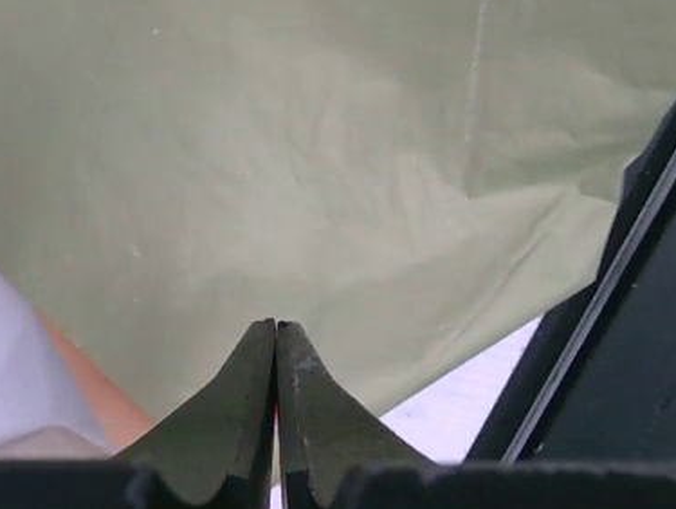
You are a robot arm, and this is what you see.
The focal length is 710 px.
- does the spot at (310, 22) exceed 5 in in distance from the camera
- yes
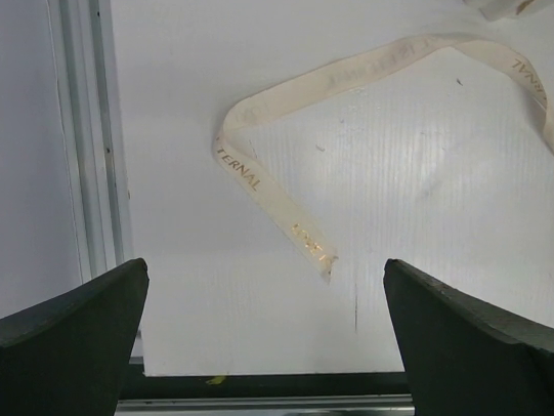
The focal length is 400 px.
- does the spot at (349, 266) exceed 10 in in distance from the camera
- yes
